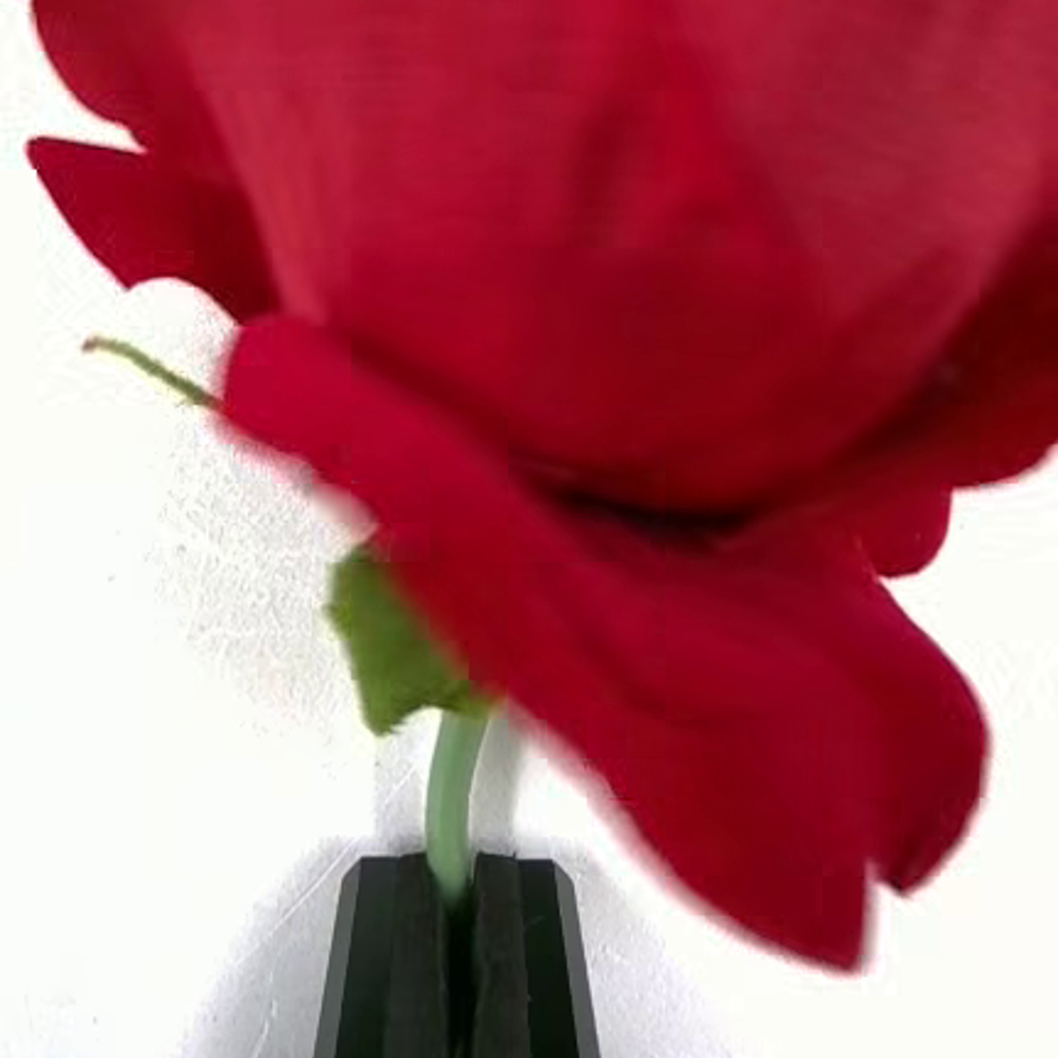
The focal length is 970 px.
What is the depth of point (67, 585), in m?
0.102
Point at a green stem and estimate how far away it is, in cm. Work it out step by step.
Pixel: (450, 784)
Opposite edges: (442, 893), (462, 715)
Size in pixels = sqrt((462 - 442)^2 + (893 - 715)^2) = 179 px
Physical size ≈ 1.7 cm
Distance = focal length * physical size / size in pixels = 970 * 1.7 / 179 = 9.2 cm
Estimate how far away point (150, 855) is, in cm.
10.1
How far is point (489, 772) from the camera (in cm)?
10.2
